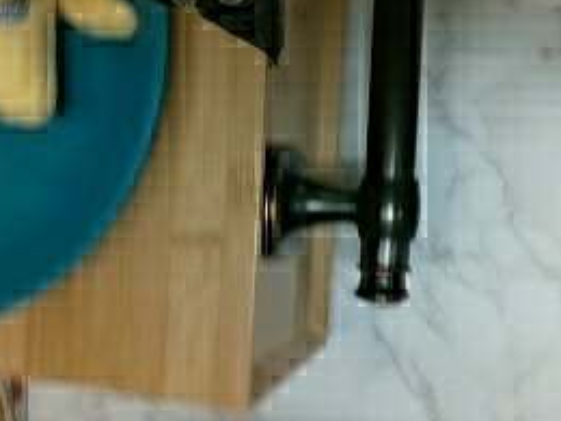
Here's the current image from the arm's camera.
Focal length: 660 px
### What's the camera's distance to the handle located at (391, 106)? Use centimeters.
27.6 centimetres

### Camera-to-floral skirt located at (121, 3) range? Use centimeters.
not in view

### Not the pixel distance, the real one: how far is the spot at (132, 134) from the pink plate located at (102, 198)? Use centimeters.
not in this picture

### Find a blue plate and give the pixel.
(57, 214)

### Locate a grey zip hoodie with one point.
can't see any grey zip hoodie

